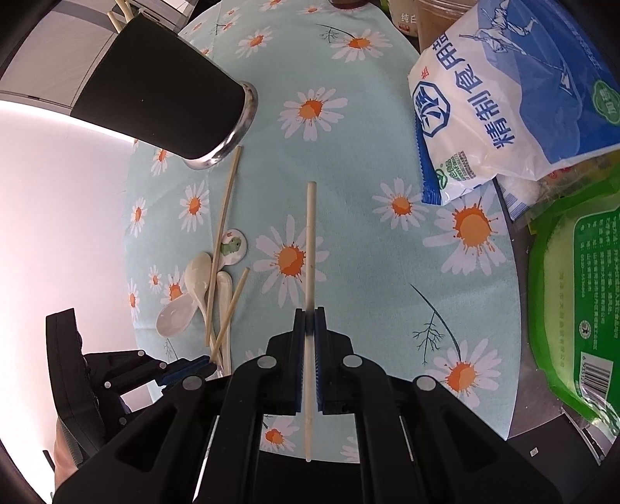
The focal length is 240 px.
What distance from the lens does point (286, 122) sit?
190 mm

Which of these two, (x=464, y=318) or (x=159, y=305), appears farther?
(x=159, y=305)

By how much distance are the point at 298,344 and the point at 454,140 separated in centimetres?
14.0

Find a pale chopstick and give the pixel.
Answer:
(310, 248)

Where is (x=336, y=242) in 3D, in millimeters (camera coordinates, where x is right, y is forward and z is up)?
(21, 170, 11)

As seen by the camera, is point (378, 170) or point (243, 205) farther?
point (243, 205)

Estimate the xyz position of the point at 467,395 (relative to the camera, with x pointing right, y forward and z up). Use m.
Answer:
(0.117, 0.123, -0.101)

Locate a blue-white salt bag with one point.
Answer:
[504,89]

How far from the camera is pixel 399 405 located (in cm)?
6.4

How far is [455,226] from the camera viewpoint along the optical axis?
135 mm

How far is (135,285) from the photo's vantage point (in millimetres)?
291

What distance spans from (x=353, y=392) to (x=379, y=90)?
0.682 ft

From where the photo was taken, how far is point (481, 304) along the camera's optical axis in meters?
0.13

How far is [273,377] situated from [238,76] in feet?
1.03

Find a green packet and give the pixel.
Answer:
(574, 295)

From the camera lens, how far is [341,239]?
168 mm

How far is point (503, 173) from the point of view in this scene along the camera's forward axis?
96mm

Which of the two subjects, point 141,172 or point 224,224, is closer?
point 224,224

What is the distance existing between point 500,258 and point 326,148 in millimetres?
153

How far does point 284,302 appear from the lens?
18.6 cm
